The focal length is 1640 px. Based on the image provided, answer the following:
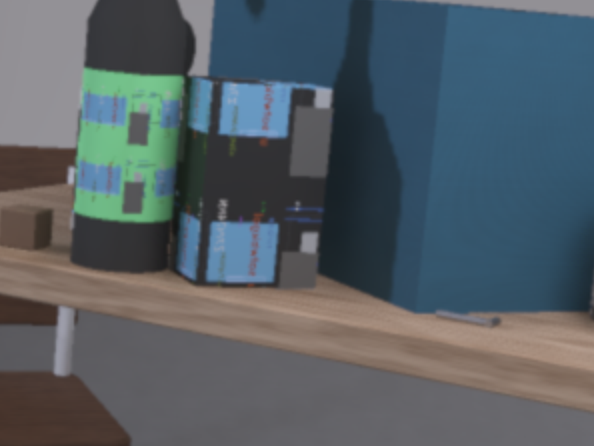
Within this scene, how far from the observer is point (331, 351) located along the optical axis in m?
1.144

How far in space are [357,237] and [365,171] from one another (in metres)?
0.051

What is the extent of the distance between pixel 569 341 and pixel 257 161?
260mm

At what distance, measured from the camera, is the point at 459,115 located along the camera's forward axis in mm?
1174

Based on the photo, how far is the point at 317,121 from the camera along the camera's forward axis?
48.12 inches

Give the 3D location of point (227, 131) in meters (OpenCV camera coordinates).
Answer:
(-0.051, -0.067, 1.197)

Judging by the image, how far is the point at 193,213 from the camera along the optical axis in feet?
3.993

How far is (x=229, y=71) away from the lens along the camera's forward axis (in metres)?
1.457

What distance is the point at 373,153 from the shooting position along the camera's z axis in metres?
1.240

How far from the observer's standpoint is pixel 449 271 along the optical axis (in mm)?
1193

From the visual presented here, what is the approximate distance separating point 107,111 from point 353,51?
7.74 inches

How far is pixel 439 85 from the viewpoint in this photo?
3.818 ft

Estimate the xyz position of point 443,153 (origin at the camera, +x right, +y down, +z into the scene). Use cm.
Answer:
(10.3, -5.0, 117.3)

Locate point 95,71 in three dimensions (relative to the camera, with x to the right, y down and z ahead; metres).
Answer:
(-0.151, -0.114, 1.224)

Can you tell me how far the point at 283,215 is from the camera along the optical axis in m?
1.225
